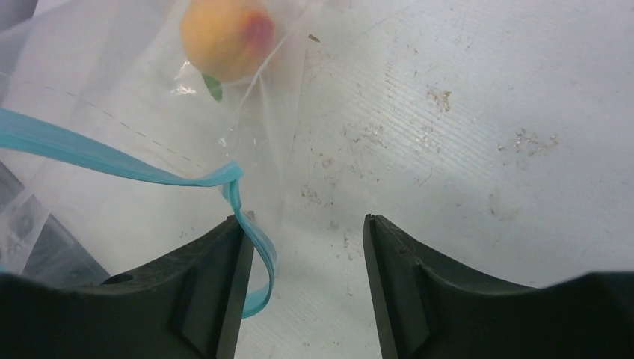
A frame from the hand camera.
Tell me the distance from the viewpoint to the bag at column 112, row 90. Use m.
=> 0.382m.
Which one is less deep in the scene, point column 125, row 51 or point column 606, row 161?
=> Point column 606, row 161.
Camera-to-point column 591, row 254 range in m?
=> 0.219m.
